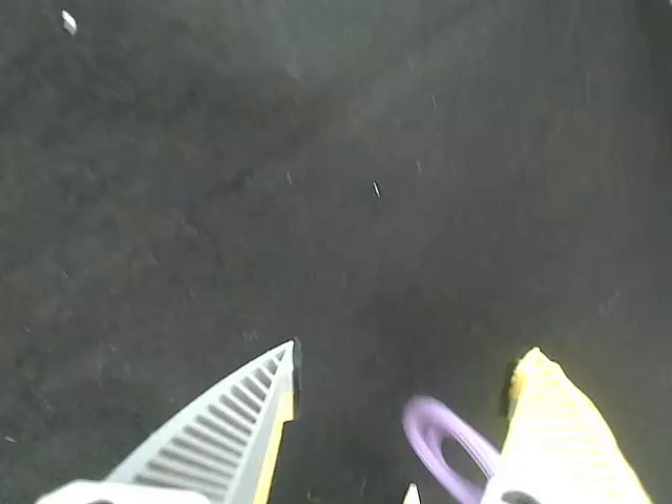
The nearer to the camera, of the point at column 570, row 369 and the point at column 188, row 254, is the point at column 188, row 254.
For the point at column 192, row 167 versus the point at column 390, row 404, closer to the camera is the point at column 192, row 167.
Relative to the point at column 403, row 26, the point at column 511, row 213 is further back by 1.4 in.
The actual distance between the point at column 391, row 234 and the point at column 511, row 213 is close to 2.7 in.
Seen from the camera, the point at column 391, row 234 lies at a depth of 9.5 in.
